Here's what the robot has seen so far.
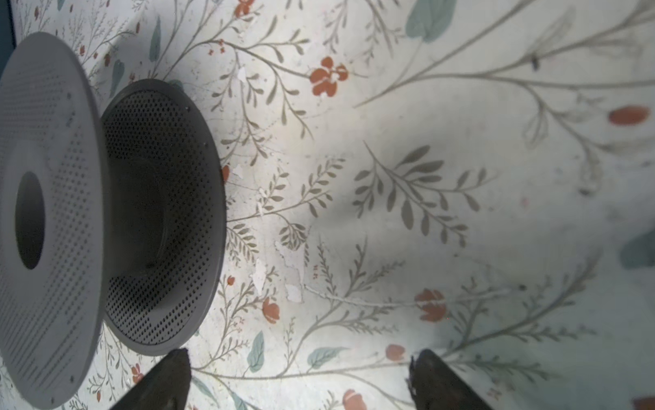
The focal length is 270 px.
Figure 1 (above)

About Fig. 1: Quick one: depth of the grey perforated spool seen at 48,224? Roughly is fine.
13cm
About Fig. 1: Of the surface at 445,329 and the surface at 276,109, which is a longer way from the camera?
the surface at 276,109
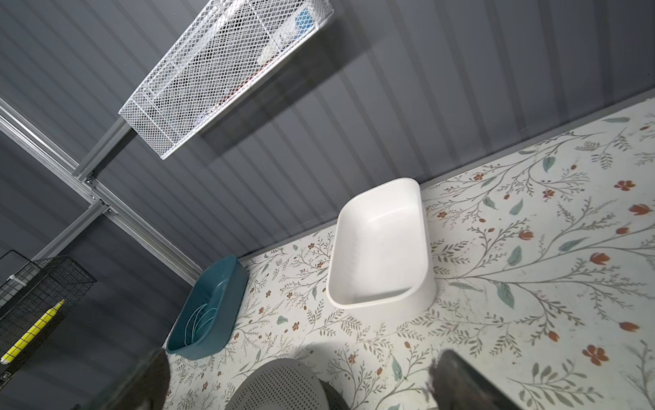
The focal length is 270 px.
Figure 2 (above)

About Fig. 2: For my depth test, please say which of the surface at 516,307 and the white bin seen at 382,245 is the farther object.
the white bin seen at 382,245
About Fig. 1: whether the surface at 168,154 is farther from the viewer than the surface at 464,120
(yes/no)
yes
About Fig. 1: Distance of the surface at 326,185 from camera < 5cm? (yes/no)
no
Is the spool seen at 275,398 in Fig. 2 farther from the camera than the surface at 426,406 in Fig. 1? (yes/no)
yes
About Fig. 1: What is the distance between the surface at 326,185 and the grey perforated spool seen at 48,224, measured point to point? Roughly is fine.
15cm
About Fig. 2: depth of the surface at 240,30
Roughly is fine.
37cm
